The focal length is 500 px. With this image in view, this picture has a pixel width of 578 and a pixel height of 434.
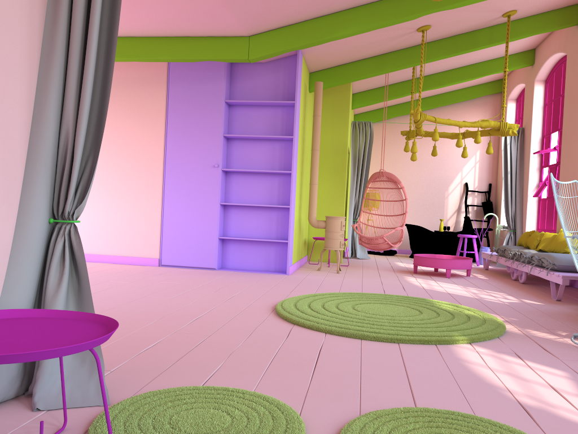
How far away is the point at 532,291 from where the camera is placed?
6338 millimetres

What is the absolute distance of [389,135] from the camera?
39.0 ft

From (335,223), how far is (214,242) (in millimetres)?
1781

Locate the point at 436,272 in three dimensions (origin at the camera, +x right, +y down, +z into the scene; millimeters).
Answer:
(2382, 804, 8079)

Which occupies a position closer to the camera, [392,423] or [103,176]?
[392,423]

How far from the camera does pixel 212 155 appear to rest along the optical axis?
6.89 metres

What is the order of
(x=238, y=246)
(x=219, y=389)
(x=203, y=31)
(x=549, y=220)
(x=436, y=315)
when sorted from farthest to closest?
(x=549, y=220)
(x=238, y=246)
(x=203, y=31)
(x=436, y=315)
(x=219, y=389)

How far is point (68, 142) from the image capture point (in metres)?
2.29

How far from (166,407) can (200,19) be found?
4.64 m

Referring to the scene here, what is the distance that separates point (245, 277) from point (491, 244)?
7.39 metres

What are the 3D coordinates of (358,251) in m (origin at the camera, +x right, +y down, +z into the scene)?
(1.39, 0.58, 9.97)

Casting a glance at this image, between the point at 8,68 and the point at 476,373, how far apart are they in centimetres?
275

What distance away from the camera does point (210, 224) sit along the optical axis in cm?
691

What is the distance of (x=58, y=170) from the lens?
7.62ft

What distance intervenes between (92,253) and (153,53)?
9.68 ft

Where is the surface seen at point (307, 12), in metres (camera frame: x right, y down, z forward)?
(0.21, -2.39, 5.68)

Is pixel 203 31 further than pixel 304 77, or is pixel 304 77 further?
pixel 304 77

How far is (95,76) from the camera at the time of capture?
7.79ft

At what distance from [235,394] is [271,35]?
4.80 metres

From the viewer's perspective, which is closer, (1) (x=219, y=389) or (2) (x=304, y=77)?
(1) (x=219, y=389)

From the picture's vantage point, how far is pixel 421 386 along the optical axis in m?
2.53

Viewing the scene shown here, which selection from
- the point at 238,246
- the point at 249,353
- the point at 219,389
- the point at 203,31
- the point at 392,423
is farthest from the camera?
the point at 238,246

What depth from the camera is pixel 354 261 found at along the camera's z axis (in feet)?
30.4
